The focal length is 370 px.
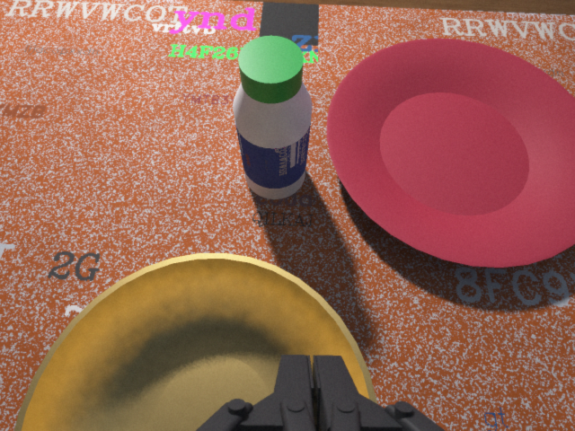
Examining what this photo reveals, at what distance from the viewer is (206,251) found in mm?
235

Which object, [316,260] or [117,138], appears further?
[117,138]

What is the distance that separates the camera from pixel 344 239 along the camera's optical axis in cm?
23.9

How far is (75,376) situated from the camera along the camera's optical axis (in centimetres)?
18.0

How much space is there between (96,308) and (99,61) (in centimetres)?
22.0

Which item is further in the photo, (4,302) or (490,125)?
(490,125)

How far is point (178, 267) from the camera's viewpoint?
0.626 feet

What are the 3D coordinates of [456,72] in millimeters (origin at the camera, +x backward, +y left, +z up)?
(-287, -132, 112)

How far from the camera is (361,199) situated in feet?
0.75

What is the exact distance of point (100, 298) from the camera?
17.9cm

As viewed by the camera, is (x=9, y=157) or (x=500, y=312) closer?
(x=500, y=312)

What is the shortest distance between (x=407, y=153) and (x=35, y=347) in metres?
0.26

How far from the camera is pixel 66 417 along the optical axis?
17.5 cm

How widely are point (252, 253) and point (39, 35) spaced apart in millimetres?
271

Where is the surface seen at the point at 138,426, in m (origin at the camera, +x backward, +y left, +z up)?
(-0.190, 0.076, -0.109)

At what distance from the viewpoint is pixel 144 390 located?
197mm
